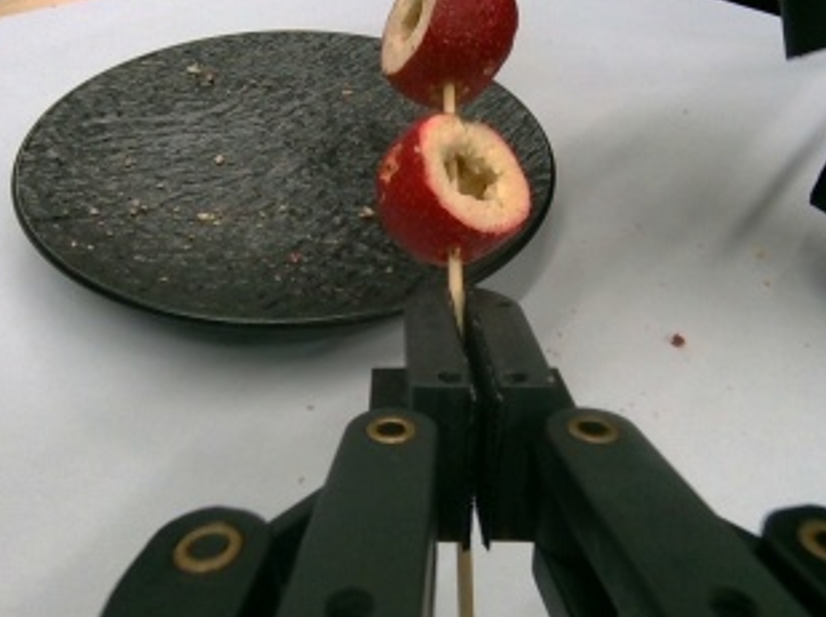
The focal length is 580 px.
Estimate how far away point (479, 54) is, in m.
0.123
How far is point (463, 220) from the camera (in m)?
0.098
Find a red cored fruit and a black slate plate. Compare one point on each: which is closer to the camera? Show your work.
Red cored fruit: pixel (455, 201), depth ≈ 9.8 cm
Black slate plate: pixel (199, 164), depth ≈ 24.0 cm
Compare the depths: 9.8 < 24.0
Closer: red cored fruit
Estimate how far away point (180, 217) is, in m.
0.215
